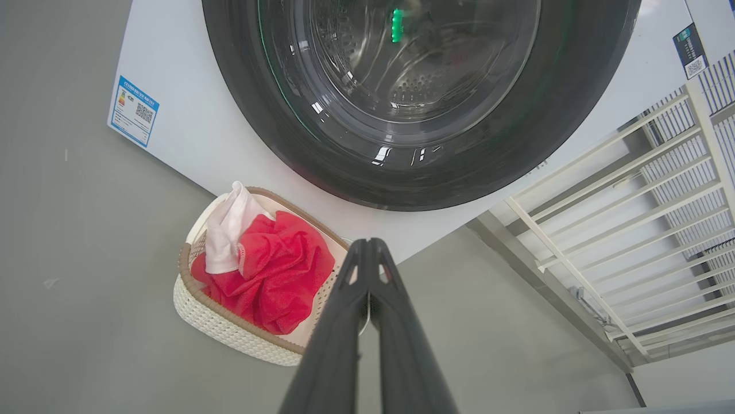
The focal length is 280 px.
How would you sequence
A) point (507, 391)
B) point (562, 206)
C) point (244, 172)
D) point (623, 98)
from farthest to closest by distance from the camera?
point (562, 206) → point (507, 391) → point (244, 172) → point (623, 98)

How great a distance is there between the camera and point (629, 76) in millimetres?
348

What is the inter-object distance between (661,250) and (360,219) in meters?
1.86

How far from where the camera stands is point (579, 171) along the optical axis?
57.42 inches

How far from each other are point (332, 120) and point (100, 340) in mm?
447

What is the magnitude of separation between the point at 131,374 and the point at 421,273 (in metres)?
0.80

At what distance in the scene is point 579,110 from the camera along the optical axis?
328mm

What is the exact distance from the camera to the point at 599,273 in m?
1.69

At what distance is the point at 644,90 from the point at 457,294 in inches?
34.16

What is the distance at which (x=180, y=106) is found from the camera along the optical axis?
445 millimetres

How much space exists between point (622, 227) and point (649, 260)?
30.3 cm

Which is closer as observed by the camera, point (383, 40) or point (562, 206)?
point (383, 40)

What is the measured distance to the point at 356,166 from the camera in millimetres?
439

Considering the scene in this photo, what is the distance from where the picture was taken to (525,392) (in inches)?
40.94

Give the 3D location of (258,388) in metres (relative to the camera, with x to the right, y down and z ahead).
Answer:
(-0.189, 0.281, 0.459)

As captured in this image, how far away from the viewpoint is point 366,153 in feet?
1.43

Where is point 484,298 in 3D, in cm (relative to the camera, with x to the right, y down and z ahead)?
(49.5, 34.1, 122.4)

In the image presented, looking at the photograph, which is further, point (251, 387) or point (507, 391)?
point (507, 391)

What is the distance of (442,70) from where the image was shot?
385mm

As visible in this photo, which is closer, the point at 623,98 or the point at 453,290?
the point at 623,98

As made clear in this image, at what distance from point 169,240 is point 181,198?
0.10m

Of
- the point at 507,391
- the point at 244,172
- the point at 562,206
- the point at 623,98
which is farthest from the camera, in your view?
the point at 562,206

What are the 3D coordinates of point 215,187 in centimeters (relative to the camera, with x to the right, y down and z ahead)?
(-31.0, -6.7, 54.8)
